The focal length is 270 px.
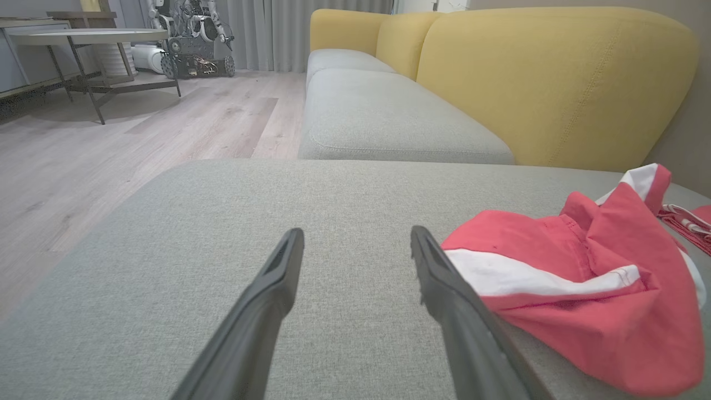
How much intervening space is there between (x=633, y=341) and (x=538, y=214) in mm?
208

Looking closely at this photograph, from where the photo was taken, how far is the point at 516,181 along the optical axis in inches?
17.37

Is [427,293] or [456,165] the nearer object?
[427,293]

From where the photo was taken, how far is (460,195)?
1.252ft

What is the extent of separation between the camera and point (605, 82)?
0.554m

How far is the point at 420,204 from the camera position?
1.165 feet

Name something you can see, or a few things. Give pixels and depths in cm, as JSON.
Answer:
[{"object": "table", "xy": [89, 38], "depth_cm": 133.1}]

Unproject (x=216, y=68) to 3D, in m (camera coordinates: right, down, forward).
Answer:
(-1.441, -1.494, 2.757)

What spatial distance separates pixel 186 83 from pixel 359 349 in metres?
3.053

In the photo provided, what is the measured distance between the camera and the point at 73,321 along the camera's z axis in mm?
206

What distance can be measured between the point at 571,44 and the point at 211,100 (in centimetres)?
221.9

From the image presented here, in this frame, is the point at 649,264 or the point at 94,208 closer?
the point at 649,264

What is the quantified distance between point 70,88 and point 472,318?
9.664 ft

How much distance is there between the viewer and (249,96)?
2.237 meters

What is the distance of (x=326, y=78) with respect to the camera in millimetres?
1206

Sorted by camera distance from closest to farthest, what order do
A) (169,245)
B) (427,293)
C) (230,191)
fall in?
1. (427,293)
2. (169,245)
3. (230,191)

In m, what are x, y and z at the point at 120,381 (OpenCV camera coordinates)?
(-0.160, 0.115, 0.174)

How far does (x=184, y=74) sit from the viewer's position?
2.620 metres
